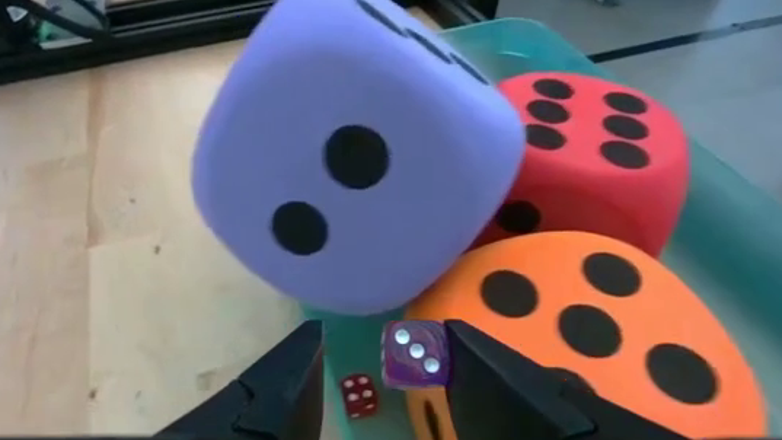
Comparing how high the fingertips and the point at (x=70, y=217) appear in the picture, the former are lower.
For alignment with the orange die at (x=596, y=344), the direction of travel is right.
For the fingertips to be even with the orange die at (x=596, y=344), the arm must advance 1.7 cm.
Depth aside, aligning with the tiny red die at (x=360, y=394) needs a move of 0.0 cm left and 6.5 cm down.
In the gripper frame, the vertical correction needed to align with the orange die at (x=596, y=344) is 1.1 cm down.
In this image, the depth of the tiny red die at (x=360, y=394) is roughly 19.6 cm.
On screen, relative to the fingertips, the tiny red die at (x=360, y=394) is lower.
